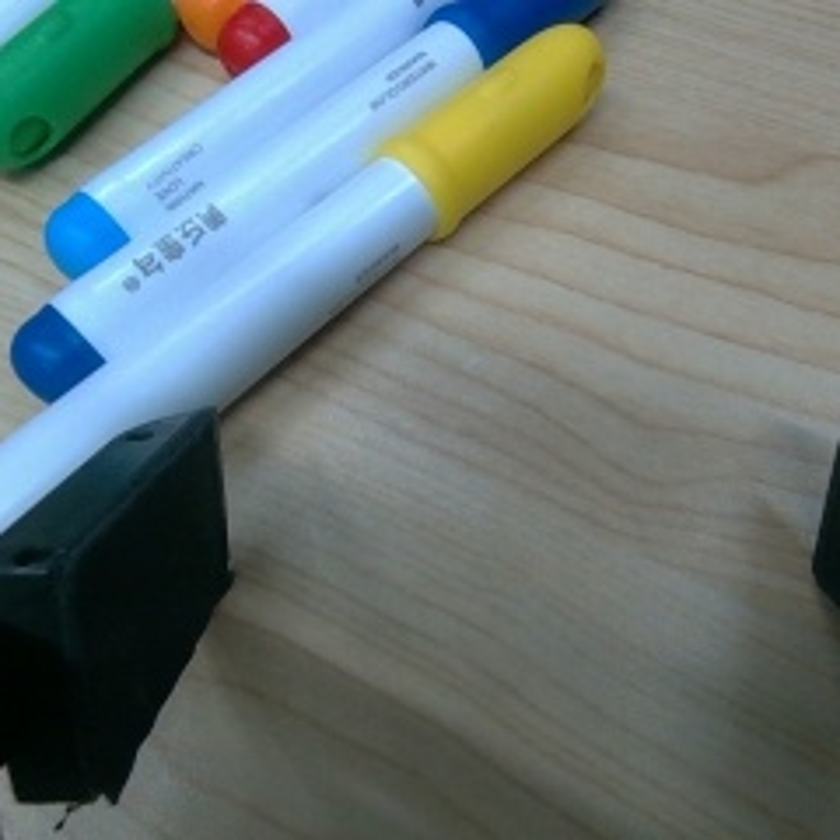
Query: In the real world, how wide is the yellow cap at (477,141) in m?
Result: 0.015m
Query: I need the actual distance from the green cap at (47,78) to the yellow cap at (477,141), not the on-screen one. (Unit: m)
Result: 0.076m
